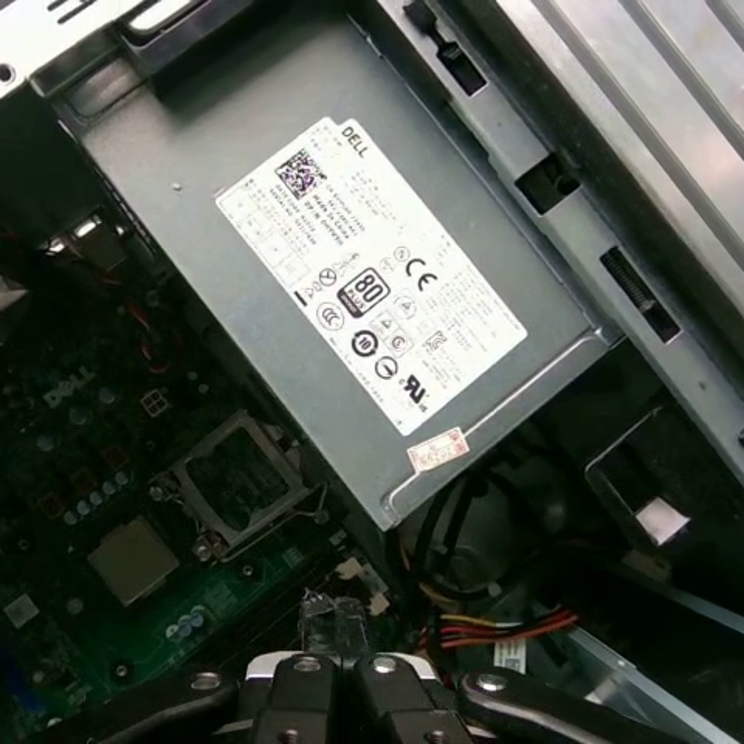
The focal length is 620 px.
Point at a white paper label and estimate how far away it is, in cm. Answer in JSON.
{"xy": [371, 278], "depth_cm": 15.9}
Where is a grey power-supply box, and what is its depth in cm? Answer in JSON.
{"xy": [268, 264], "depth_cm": 15.7}
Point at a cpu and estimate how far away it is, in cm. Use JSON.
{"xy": [130, 560], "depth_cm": 28.5}
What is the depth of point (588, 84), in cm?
33.0
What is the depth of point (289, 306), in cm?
15.7
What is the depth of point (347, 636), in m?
0.135
